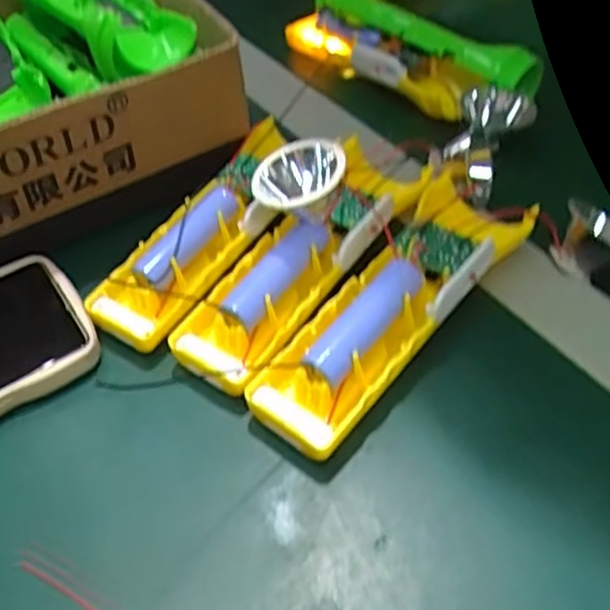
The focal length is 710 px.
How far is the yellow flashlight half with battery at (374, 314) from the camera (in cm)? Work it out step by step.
Edge pixels: (537, 205), (309, 458)
Real size ≈ 15.0 cm
Apparent size = √((537 - 309)² + (458 - 205)²) = 341 px
Depth = focal length · real size / apparent size = 710 · 15.0 / 341 = 31.2 cm
